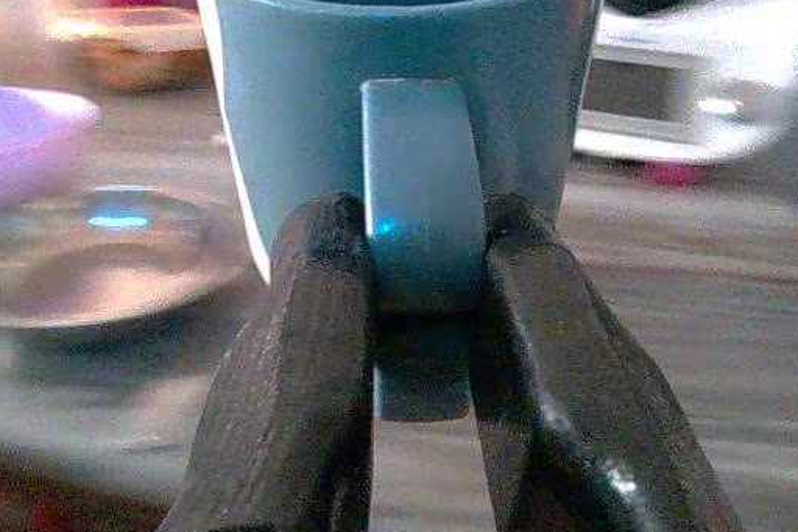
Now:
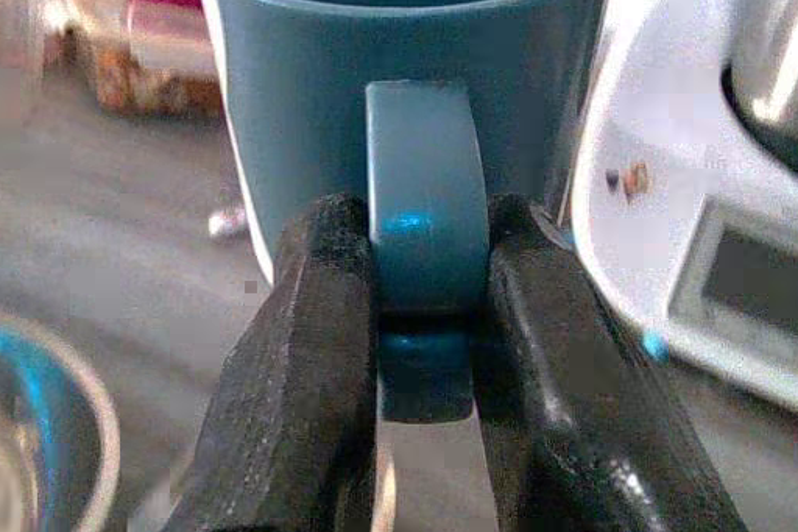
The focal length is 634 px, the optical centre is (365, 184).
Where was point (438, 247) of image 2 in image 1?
moved
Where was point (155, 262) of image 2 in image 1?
[199, 169]
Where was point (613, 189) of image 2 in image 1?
hidden
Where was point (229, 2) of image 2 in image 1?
on the gripper
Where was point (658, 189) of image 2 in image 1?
hidden
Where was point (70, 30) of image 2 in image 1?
[73, 34]
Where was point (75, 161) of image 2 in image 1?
[112, 125]
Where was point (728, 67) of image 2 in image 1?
out of view
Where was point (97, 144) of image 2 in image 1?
[120, 113]
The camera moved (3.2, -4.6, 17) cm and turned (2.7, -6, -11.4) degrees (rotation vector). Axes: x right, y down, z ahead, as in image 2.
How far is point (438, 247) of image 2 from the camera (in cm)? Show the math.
Same point in image 1: it moved, so can't triangulate
Depth by eye ≈ 7.7 cm
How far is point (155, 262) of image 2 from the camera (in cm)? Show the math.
Same point in image 1: (199, 169)
Lens distortion: small
With the camera's turn undone = (199, 169) rotated by (-2.7, 6, 11.4) degrees = (271, 173)
Shift in x = 271 - 155 = 116 px
Pixels from centre = 271 - 365 = -94 px
Depth = (focal length * move right - pixels from centre * move ahead) / shift = (634 * 3.2 - (-94) * 17) / 116 = (2028.8 - (-1598)) / 116 = 3626.8 / 116 = 31.3 cm
